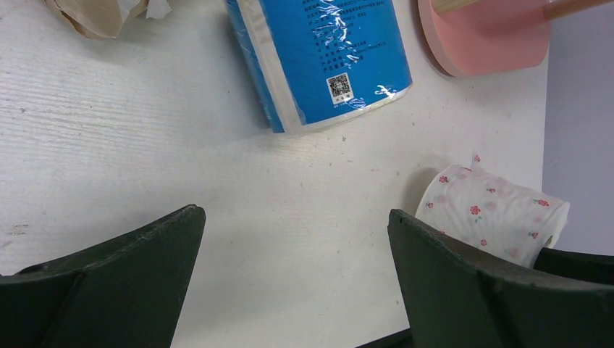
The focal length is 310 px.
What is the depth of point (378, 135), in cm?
35.0
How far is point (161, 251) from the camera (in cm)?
10.8
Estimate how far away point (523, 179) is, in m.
0.597
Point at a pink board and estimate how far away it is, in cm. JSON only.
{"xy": [486, 38], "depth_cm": 43.4}
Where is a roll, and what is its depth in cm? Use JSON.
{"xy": [323, 45], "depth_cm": 17.7}
